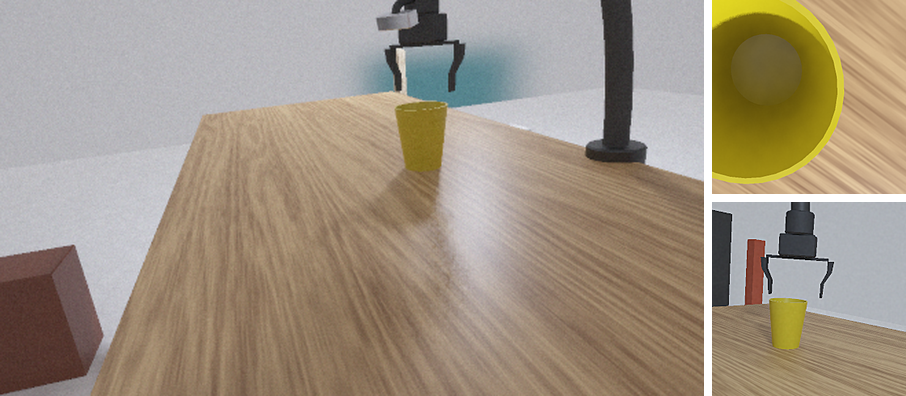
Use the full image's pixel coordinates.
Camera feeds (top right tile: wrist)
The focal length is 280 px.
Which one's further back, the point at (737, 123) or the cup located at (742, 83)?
That would be the cup located at (742, 83).
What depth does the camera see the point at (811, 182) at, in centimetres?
25.2 cm from the camera.
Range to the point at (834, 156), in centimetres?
About 24.8 cm from the camera.
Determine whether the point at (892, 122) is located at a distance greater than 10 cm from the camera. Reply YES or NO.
YES.
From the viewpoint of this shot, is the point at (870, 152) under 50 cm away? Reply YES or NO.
YES.
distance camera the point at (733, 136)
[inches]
I'd say 6.7 in.
